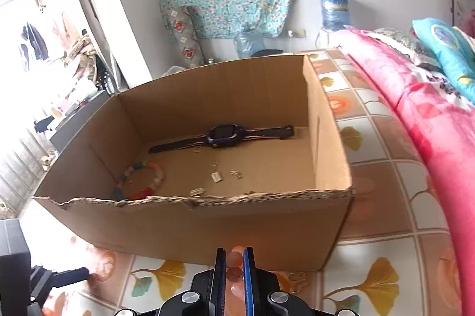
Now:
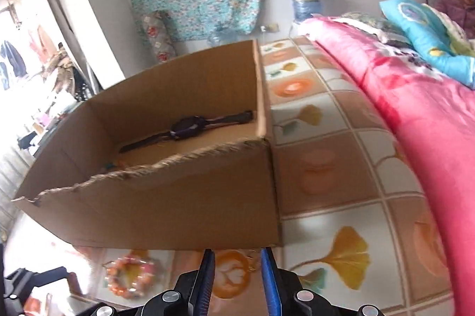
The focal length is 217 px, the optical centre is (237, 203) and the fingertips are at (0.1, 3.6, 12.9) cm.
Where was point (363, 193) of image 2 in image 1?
[398, 226]
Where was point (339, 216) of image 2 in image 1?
[376, 247]
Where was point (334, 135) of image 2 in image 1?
[374, 163]
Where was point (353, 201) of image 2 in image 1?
[388, 233]
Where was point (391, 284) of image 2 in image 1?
[414, 313]
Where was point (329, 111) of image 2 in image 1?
[368, 136]
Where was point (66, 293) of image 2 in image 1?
[86, 296]
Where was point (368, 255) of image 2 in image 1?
[398, 286]
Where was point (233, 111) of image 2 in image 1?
[275, 125]
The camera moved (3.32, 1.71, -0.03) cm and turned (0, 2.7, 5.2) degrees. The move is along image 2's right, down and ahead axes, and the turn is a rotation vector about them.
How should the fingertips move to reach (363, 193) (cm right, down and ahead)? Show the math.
Match in image 1: (398, 226)
Lens distortion: too large to triangulate
Depth ≈ 16.8 cm
Right of the camera ≈ 11.1 cm
Down from the camera ≈ -0.8 cm
From the fingertips = (right, down, depth) - fingertips = (11.1, -0.8, 16.8) - (0.1, 3.6, 12.9) = (11.0, -4.4, 3.9) cm
Would the fingertips close on that exact spot? no
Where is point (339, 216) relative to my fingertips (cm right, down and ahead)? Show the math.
Match in image 1: (376, 247)
Lens distortion: too large to triangulate
Depth ≈ 16.7 cm
Right of the camera ≈ 8.5 cm
Down from the camera ≈ 1.1 cm
From the fingertips = (right, down, depth) - fingertips = (8.5, 1.1, 16.7) - (0.1, 3.6, 12.9) = (8.4, -2.5, 3.8) cm
Would the fingertips close on that exact spot? no
